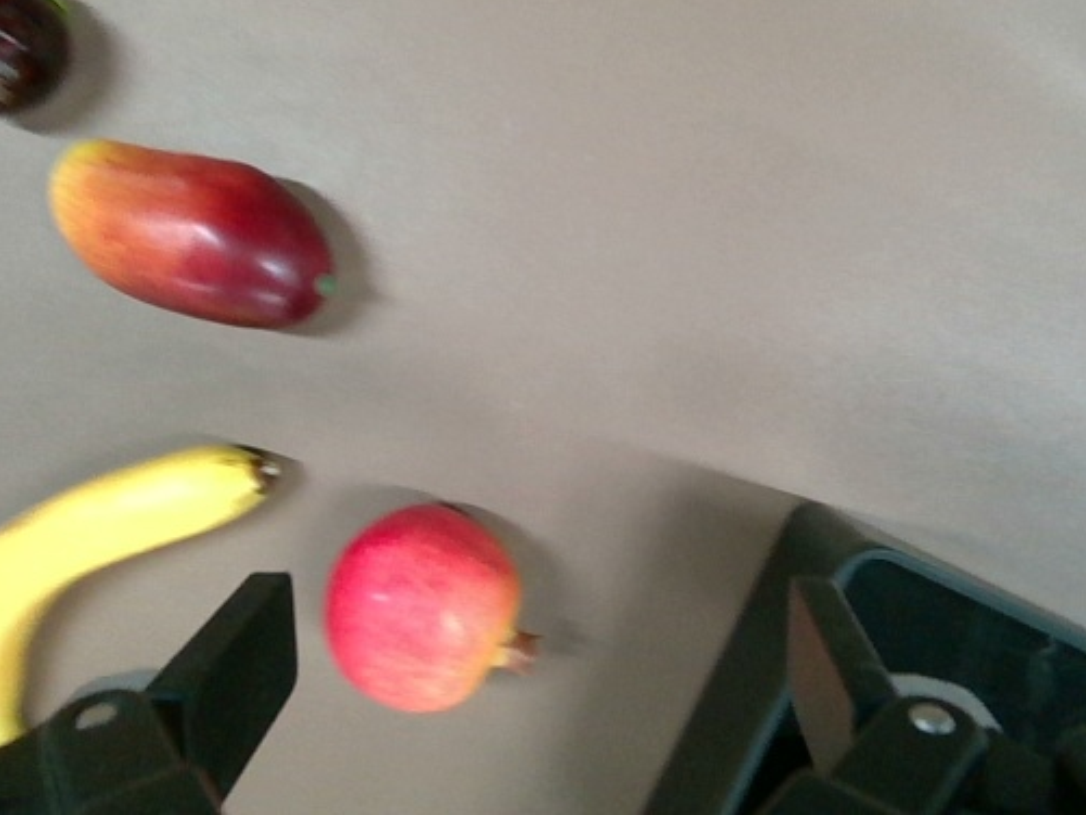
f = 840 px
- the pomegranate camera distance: 0.313 metres.
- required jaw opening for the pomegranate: 0.079 metres.
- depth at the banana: 0.350 metres.
